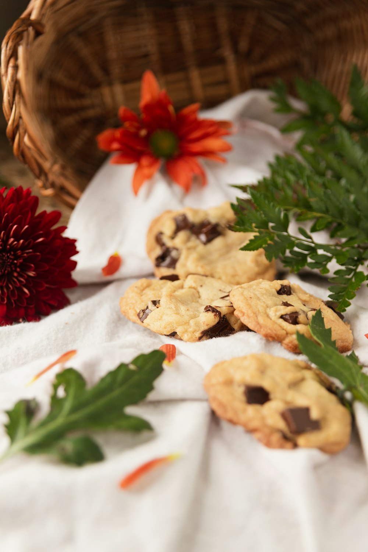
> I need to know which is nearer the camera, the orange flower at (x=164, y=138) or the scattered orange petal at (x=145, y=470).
scattered orange petal
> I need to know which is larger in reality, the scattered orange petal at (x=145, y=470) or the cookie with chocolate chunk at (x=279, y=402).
cookie with chocolate chunk
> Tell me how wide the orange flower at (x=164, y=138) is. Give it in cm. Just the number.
7.9
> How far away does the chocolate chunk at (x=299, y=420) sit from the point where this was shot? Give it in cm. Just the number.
30.7
